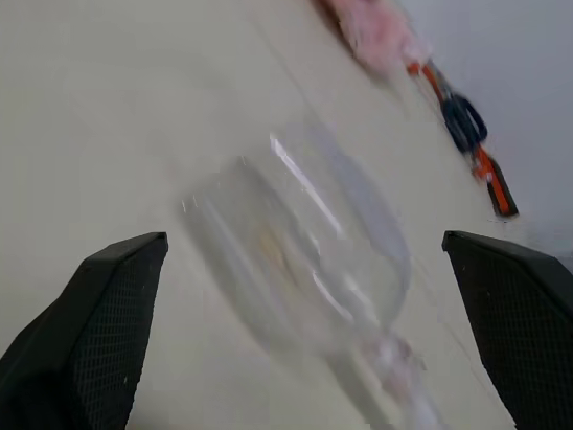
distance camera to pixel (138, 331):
0.082 meters.
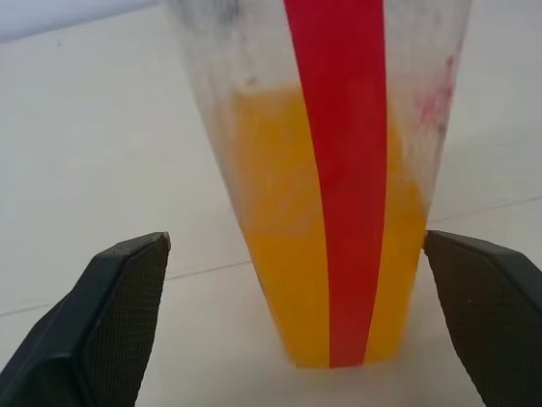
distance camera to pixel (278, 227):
0.076 meters.
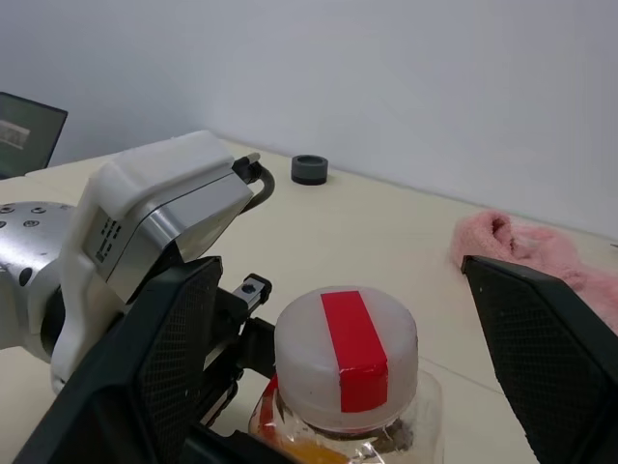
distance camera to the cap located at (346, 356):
0.094 meters.
